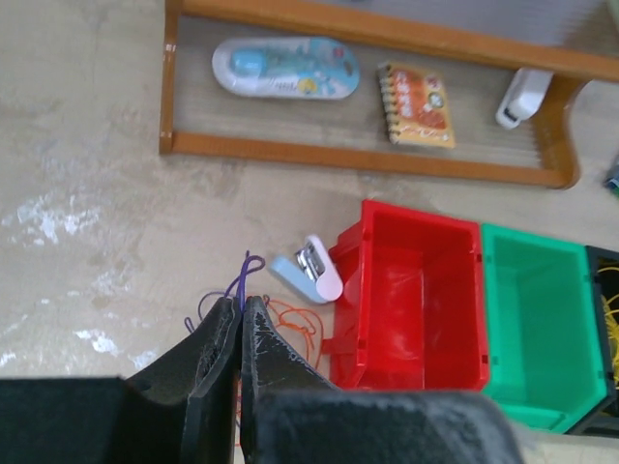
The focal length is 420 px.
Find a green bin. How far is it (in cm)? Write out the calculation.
Position in the image: (546, 384)
Edges: (543, 237), (545, 430)
Size in pixels = sqrt((545 - 543)^2 + (430 - 237)^2) = 193 px
True size ≈ 18.4 cm
Distance = focal length * true size / size in pixels = 420 * 18.4 / 193 = 40.0 cm
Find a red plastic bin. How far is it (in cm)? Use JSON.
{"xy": [407, 343], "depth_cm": 41.6}
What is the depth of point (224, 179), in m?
0.42
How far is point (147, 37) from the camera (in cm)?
44.5
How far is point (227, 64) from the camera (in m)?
0.42
